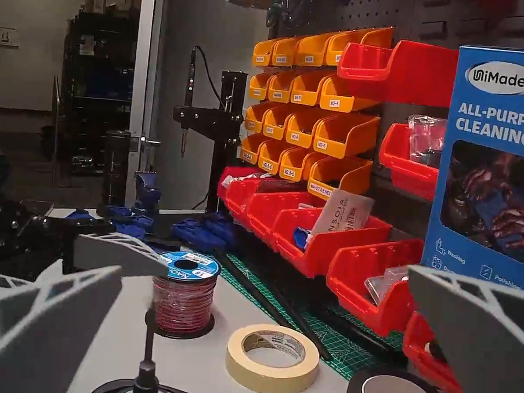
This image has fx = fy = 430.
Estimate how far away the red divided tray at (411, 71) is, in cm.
51.9
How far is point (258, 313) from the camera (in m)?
0.647
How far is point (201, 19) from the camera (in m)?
1.765
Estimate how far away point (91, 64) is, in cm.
416.7
